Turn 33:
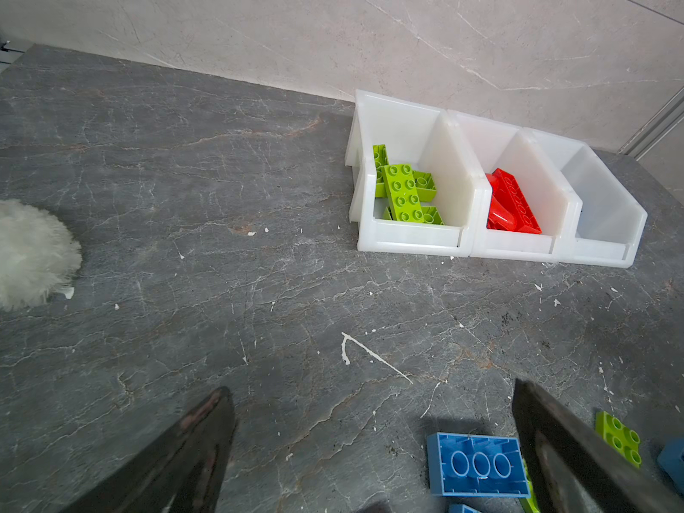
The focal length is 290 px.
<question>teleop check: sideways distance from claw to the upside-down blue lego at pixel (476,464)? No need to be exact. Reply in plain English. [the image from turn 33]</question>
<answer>The left/right gap between the gripper fingers and the upside-down blue lego at pixel (476,464) measures 70 mm to the right.</answer>
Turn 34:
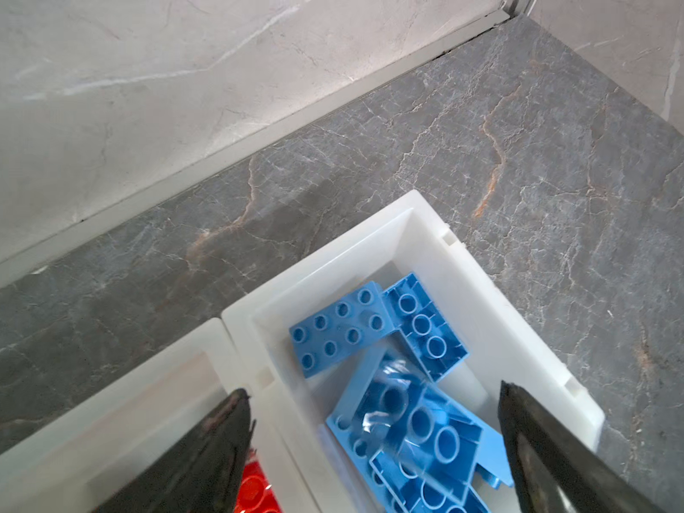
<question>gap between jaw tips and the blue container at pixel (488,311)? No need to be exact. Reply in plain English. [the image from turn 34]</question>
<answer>The gap between the jaw tips and the blue container at pixel (488,311) is about 85 mm.</answer>
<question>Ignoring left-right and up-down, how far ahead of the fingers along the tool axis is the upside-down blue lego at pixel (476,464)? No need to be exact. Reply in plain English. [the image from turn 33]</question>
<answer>Only counting the approach direction, the upside-down blue lego at pixel (476,464) is forward of the fingertip plane by 52 mm.</answer>
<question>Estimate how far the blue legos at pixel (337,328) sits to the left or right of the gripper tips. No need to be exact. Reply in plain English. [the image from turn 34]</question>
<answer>The off-center distance of the blue legos at pixel (337,328) from the gripper centerline is 24 mm to the left.</answer>
